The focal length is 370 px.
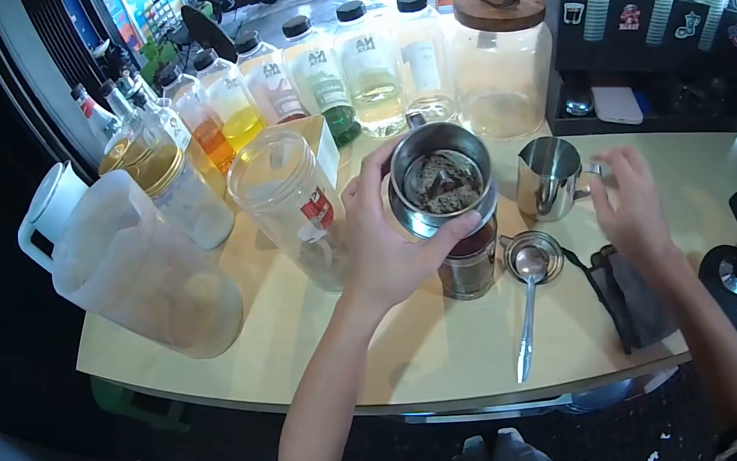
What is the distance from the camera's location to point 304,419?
0.296 meters

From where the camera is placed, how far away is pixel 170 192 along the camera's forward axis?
0.472 m

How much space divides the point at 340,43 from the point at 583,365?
1.798 feet

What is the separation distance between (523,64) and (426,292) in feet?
1.416

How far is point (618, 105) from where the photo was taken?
45.2cm

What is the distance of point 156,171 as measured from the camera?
46.1 cm

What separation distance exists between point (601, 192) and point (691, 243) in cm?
21.9

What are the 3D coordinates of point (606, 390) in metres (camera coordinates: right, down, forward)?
(0.671, 0.483, 0.833)

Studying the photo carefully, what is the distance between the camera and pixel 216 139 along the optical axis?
626 mm

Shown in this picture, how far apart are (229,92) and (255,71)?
76 mm

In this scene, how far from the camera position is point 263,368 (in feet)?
1.486

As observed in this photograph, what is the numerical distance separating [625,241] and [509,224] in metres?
0.179

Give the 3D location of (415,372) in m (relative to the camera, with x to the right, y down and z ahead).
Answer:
(0.048, 0.161, 0.391)

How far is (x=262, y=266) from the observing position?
0.529m

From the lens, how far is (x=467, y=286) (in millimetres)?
385

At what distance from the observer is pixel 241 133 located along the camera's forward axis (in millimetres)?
613

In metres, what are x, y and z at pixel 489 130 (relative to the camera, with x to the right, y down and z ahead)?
(0.189, -0.162, 0.550)
